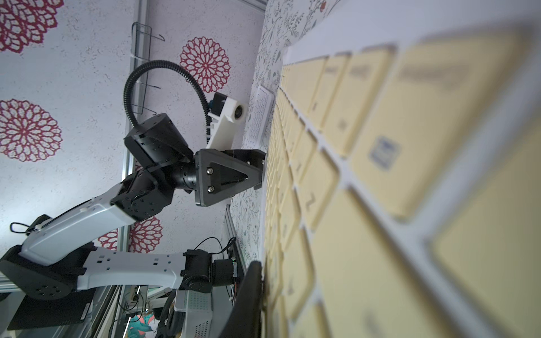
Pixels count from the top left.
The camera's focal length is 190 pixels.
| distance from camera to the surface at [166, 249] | 0.80 m |
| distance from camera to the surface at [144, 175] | 0.29 m |
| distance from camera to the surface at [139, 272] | 0.42 m |
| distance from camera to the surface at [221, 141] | 0.27 m |
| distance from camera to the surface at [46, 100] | 0.56 m |
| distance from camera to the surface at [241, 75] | 0.73 m |
